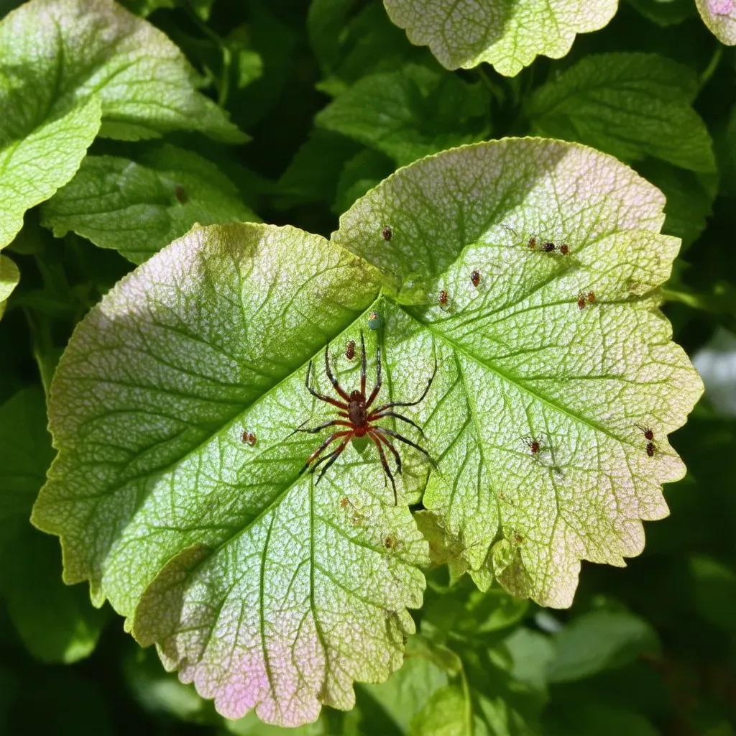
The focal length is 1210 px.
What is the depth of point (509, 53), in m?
0.17
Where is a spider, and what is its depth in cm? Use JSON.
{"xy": [361, 420], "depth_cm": 17.1}
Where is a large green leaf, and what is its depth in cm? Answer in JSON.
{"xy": [342, 535], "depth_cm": 17.0}
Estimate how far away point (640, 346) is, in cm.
16.8
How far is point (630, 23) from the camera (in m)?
0.20
